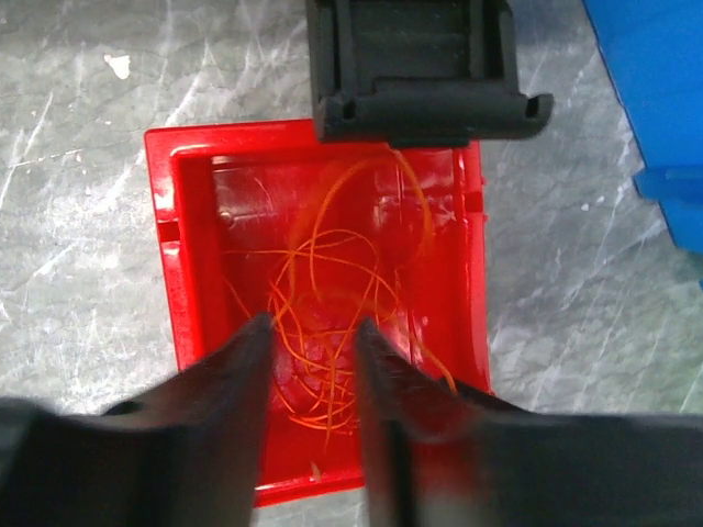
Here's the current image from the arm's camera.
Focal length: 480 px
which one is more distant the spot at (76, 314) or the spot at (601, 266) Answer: The spot at (601, 266)
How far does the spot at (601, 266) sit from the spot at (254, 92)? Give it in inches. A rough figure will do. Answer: 9 in
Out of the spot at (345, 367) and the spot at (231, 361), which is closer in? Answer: The spot at (231, 361)
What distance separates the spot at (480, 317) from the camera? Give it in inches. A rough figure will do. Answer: 7 in
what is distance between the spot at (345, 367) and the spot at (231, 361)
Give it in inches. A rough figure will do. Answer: 7 in
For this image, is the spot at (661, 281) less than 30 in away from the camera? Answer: Yes
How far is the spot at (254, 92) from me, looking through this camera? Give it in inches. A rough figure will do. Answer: 9 in
